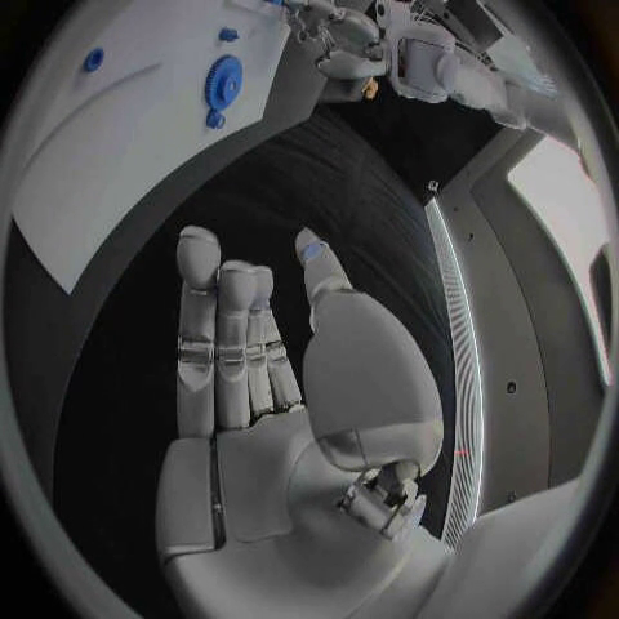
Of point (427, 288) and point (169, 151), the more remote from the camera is point (427, 288).
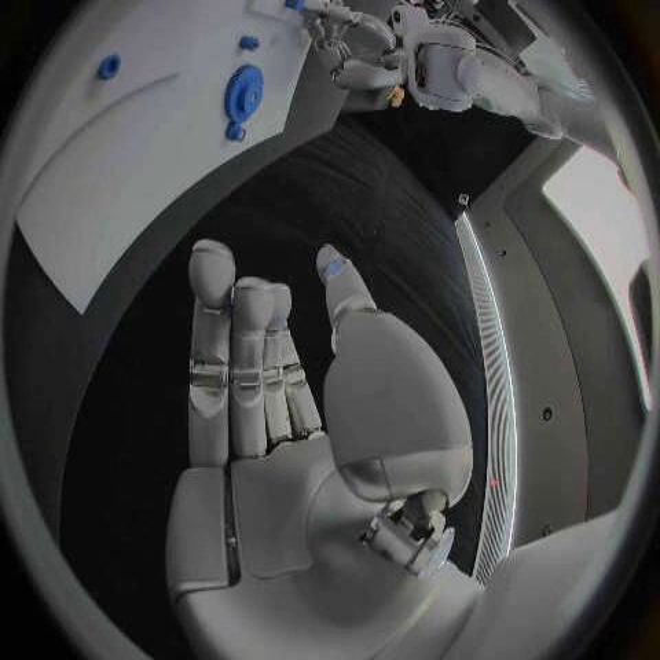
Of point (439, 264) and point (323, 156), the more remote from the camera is point (439, 264).
